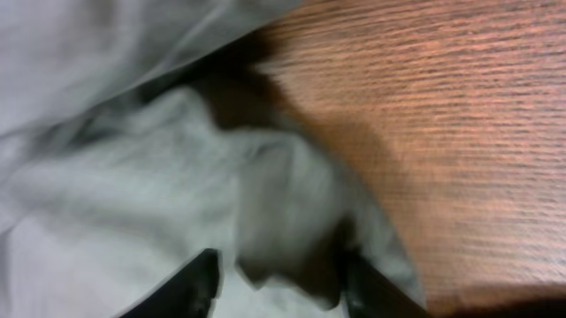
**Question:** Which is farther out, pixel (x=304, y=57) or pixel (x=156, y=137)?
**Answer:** pixel (x=156, y=137)

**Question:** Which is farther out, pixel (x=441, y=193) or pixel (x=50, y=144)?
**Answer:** pixel (x=50, y=144)

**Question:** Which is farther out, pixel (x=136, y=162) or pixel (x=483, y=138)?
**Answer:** pixel (x=136, y=162)

